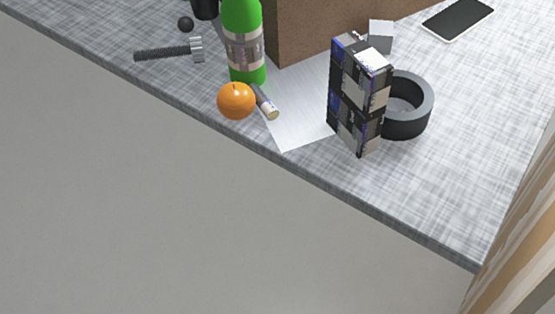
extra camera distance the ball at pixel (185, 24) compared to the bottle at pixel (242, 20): 17.9 centimeters
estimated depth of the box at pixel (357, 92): 62.3 centimeters
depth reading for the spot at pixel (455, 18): 88.8 centimeters
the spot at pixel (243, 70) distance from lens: 76.8 centimeters
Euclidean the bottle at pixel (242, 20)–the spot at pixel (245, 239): 97.5 centimeters
